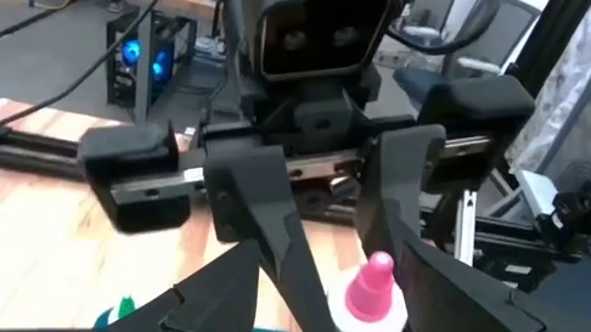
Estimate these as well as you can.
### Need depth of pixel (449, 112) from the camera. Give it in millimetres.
The depth is 173 mm.

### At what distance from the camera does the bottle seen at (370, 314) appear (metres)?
The depth is 0.119 m.

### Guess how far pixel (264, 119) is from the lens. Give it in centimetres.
That's 15.9 cm.

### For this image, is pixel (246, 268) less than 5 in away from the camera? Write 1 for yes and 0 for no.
1

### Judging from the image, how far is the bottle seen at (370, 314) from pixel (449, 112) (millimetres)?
Straight line: 99 mm.

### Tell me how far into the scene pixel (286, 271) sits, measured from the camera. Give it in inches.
5.0 in.

